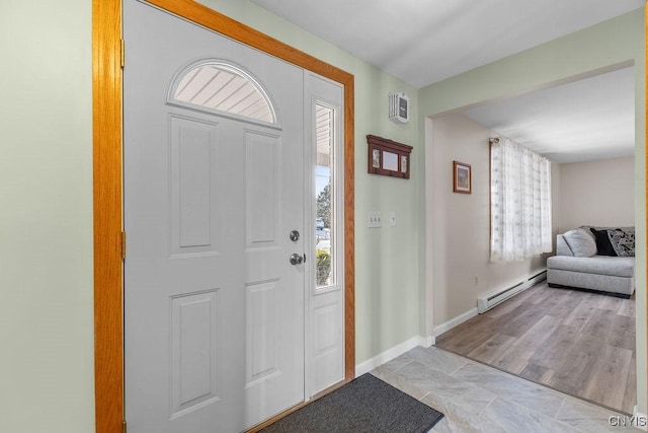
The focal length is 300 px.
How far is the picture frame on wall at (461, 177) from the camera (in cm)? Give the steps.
Endpoints: (462, 162), (462, 193)
Real size ≈ 35.3 cm
Size in pixels = 193 - 162 = 31 px
Distance = focal length * real size / size in pixels = 300 * 35.3 / 31 = 341.6 cm
